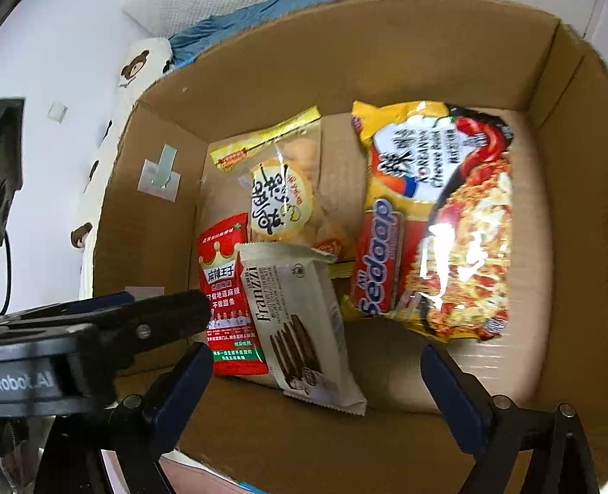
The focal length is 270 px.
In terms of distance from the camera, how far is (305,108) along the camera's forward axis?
0.209 m

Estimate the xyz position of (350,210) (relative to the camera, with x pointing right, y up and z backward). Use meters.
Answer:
(0.034, 0.027, -0.191)

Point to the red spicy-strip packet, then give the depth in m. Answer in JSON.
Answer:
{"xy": [226, 289], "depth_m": 0.223}

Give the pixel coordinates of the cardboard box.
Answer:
[585,244]

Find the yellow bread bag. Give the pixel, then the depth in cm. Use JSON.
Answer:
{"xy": [278, 185], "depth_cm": 20.2}

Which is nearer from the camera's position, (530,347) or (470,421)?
(470,421)

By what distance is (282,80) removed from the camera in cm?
17.7

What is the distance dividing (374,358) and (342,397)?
3.9 centimetres

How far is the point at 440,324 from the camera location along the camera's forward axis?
0.134m

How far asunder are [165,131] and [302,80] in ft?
0.472

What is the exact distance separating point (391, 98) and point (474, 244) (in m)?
0.133

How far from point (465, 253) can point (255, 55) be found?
19.1cm

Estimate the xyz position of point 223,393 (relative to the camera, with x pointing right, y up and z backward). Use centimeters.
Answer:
(-7.3, -12.7, -20.0)

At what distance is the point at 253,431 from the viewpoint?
0.473 ft

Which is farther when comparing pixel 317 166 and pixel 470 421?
pixel 317 166

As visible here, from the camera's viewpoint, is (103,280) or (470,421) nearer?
(470,421)

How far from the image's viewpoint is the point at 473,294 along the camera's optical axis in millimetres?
127

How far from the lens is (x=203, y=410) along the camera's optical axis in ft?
0.540

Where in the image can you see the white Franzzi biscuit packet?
[300,322]

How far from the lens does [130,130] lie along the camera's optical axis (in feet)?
0.611

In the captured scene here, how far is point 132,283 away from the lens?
201 millimetres

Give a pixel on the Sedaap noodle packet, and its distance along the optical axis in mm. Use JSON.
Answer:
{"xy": [443, 228], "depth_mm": 136}
